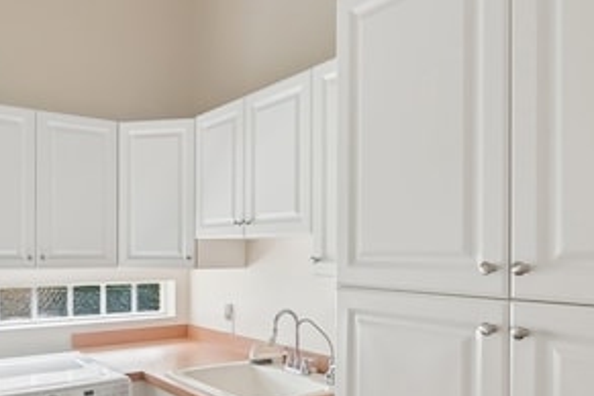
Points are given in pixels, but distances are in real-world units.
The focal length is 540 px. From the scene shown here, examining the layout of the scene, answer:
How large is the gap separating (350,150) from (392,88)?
0.57 feet

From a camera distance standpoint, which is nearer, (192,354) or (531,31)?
(531,31)

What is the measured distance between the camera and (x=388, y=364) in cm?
126

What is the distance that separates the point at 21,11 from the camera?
8.58ft

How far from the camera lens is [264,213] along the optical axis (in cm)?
213

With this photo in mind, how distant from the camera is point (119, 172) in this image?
2584 millimetres

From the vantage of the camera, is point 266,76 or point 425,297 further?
point 266,76

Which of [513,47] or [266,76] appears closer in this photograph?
[513,47]

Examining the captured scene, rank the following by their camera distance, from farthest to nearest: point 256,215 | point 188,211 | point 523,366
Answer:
point 188,211 → point 256,215 → point 523,366

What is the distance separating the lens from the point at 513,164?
1097 millimetres

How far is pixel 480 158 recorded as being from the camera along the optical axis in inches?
45.1

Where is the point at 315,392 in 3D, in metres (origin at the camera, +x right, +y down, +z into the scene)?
(0.06, 0.69, 1.89)

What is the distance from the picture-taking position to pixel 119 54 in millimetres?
2952

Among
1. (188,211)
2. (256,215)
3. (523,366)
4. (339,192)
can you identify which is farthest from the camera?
(188,211)

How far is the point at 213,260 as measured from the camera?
103 inches

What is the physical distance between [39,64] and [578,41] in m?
2.43

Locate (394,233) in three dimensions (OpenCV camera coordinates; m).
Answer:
(0.21, 0.09, 1.29)

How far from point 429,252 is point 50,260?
70.0 inches

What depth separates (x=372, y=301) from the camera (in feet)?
4.32

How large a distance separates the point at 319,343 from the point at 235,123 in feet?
3.29

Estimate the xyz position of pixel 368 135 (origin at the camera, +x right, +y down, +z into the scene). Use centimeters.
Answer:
(16, -14, 136)

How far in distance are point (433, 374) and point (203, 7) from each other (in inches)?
103

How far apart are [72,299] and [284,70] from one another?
1576 millimetres
